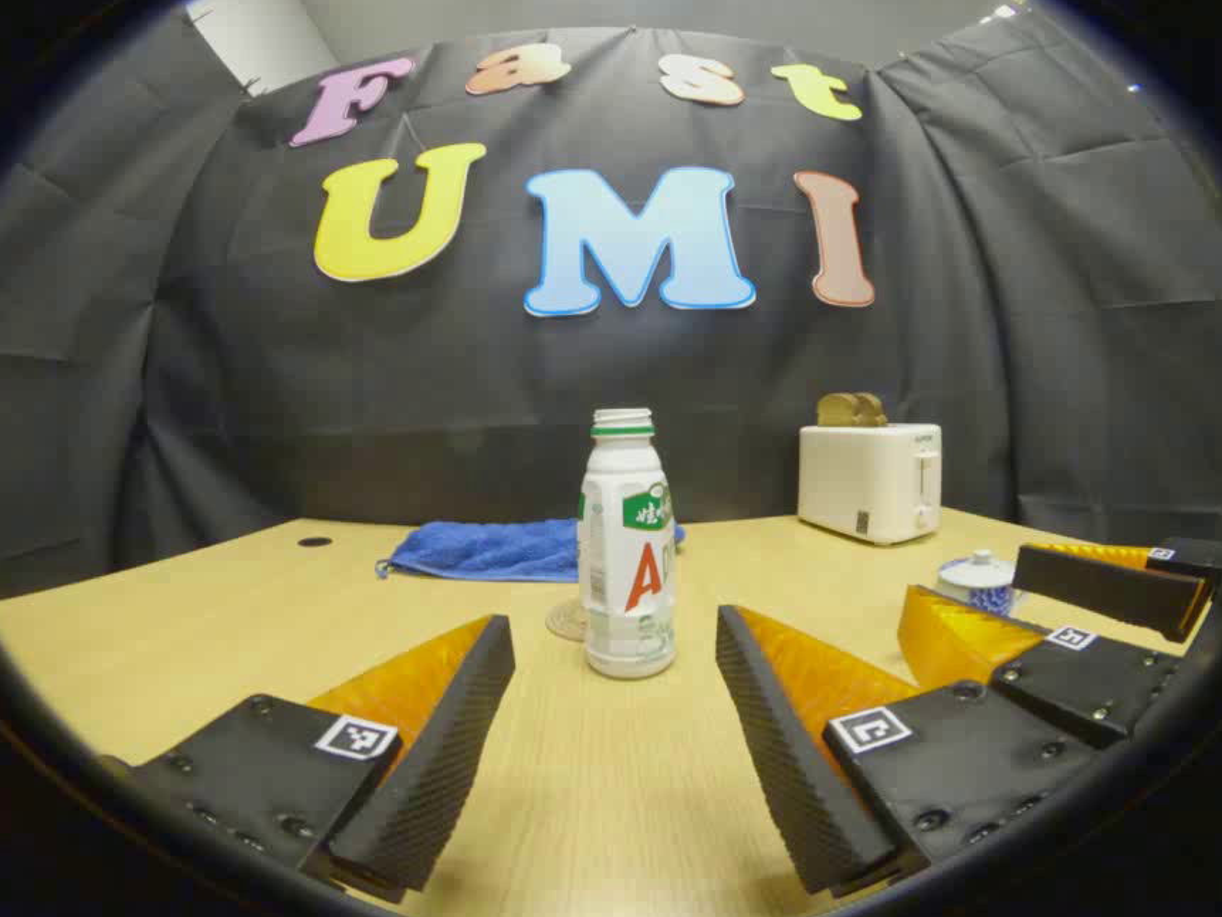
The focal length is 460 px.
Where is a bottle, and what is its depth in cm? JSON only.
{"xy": [626, 548], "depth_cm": 26.4}
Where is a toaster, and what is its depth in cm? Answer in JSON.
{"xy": [870, 480], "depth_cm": 52.2}
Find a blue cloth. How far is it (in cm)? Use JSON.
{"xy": [488, 548], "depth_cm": 51.7}
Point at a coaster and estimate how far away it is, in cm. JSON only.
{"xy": [565, 621], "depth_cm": 37.3}
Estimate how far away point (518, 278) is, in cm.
68.1
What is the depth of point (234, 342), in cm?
63.9
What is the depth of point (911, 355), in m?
0.74
